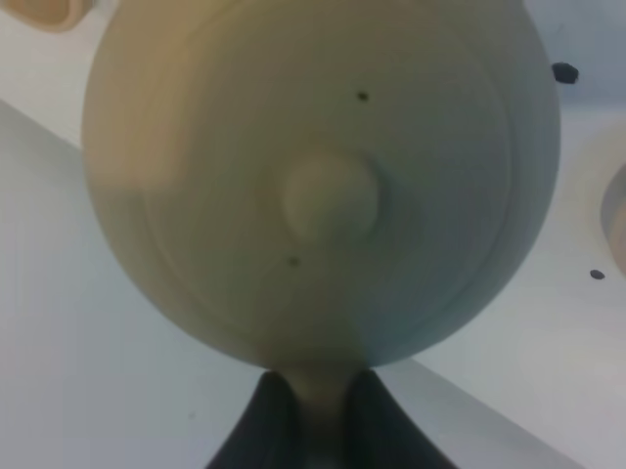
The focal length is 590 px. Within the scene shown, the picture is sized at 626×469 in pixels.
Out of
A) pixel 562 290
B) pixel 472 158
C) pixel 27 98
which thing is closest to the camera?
pixel 472 158

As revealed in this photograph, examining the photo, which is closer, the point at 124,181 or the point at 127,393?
the point at 124,181

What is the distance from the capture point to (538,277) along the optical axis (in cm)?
29.9

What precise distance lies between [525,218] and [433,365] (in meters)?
0.30

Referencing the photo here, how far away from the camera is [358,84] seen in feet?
0.29

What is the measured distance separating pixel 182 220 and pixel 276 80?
0.03 meters

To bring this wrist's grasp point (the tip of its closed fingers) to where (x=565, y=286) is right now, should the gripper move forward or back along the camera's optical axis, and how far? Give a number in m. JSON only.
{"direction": "forward", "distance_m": 0.170}

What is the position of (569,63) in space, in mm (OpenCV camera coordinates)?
(80, -55, 190)

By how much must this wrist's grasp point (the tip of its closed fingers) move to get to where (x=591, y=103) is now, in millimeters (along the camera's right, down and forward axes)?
(87, -75, 75)

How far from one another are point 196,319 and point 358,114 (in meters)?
0.05

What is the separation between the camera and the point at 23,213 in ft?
1.21

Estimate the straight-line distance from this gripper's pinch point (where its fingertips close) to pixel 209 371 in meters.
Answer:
0.28

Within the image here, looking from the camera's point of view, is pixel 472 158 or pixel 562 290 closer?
pixel 472 158

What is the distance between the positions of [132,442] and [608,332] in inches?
11.16

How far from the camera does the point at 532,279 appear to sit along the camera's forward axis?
302 mm

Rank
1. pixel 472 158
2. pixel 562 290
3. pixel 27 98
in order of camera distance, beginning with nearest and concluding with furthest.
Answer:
pixel 472 158, pixel 562 290, pixel 27 98

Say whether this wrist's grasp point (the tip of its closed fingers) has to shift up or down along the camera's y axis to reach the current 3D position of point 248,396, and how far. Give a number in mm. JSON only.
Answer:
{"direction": "down", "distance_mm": 75}

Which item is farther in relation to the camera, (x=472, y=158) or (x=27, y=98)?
(x=27, y=98)

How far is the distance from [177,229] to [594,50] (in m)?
0.15

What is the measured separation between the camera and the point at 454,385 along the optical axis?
15.33 inches

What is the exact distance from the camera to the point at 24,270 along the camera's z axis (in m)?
0.37

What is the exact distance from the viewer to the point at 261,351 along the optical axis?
110 millimetres

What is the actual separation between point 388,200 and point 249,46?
32 mm

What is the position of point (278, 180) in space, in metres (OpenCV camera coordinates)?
(-0.006, -0.009, 0.095)

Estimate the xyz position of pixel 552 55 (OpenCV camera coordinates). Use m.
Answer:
(0.074, -0.058, 0.190)

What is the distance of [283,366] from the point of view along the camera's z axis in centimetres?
11.2

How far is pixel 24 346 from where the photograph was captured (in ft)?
1.19
